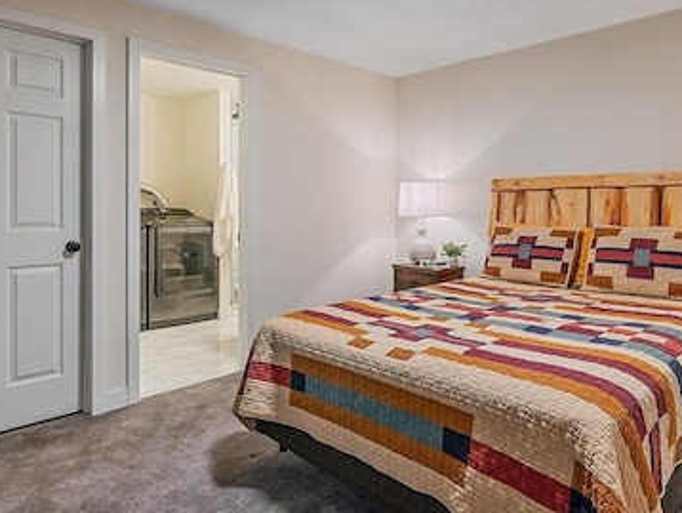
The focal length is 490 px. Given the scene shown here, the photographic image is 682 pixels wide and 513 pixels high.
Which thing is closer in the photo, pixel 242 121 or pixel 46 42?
pixel 46 42

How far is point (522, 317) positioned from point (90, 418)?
2387 millimetres

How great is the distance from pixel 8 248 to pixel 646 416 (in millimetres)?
2935

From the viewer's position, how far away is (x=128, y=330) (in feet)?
10.1

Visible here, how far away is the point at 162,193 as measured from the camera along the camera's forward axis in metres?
5.77

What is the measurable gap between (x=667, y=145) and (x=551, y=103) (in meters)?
0.85

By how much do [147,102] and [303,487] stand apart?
474 centimetres

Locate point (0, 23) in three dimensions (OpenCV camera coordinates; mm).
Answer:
(-1706, -1193, 2569)

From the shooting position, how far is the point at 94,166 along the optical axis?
286 cm

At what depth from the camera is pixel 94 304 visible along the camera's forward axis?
294 centimetres

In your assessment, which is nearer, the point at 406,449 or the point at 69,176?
the point at 406,449

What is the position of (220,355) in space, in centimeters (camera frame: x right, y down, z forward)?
(-92, 75, 409)

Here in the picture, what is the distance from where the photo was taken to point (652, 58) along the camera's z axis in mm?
2895

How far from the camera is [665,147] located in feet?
9.53

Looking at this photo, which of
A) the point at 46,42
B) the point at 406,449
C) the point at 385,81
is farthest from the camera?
the point at 385,81

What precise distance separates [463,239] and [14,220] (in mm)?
3078

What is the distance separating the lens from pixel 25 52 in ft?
8.75

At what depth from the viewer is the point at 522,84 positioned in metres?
3.57

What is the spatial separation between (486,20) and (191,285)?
3.74 metres

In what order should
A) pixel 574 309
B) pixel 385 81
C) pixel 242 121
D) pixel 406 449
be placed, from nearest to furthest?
pixel 406 449, pixel 574 309, pixel 242 121, pixel 385 81

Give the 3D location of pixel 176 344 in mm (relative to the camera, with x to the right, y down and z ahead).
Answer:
(-1366, 713, 4452)

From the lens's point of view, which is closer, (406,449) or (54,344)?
(406,449)

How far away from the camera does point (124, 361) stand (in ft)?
10.2
